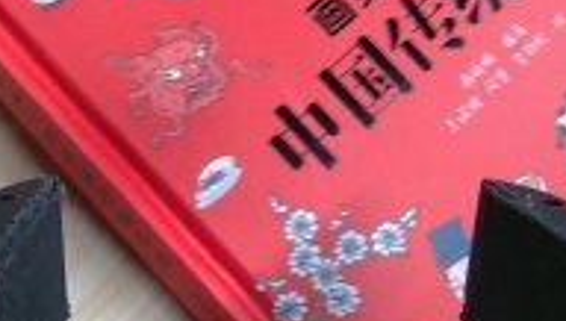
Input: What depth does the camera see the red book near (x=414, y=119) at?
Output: roughly 13.9 centimeters
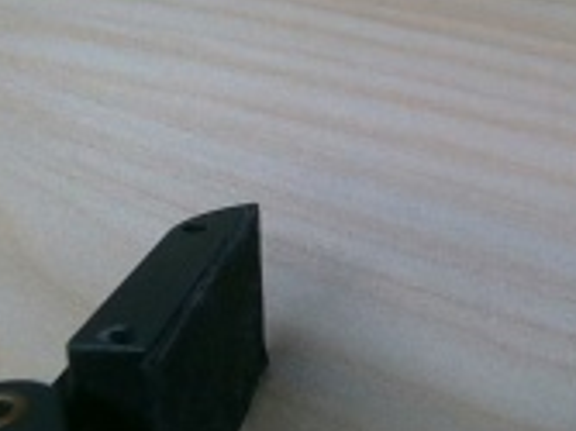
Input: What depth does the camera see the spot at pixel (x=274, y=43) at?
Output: roughly 13.8 centimeters
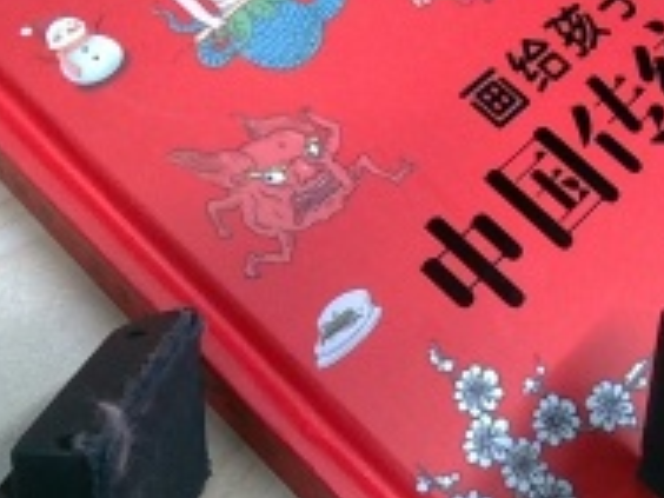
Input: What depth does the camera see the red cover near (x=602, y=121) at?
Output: roughly 12.0 centimeters
